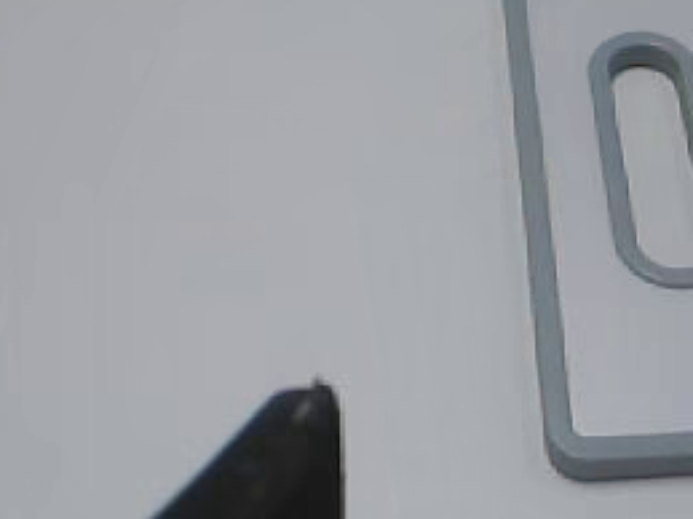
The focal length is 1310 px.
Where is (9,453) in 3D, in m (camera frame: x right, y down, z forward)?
(-0.096, 0.055, 0.409)

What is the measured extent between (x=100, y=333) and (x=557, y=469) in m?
0.150

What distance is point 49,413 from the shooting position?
415 millimetres

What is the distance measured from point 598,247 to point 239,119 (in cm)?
14.0

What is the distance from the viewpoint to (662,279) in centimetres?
41.2

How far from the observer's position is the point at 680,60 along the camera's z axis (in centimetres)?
46.5

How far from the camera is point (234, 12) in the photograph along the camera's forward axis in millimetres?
511

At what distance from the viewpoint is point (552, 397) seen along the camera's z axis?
15.46 inches

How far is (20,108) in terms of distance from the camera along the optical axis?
1.613ft

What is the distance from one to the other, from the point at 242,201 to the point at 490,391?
0.371 ft

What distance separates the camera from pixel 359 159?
0.461 meters

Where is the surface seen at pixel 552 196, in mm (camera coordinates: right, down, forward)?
(69, -21, 436)

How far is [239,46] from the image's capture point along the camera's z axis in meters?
0.499

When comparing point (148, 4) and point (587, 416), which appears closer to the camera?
point (587, 416)

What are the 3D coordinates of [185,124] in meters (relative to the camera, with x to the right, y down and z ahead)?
(-0.057, -0.049, 0.479)

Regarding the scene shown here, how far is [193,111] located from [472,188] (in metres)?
0.107

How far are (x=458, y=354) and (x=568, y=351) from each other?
0.034 metres

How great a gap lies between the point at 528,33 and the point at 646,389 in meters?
0.157

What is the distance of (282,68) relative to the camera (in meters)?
0.490
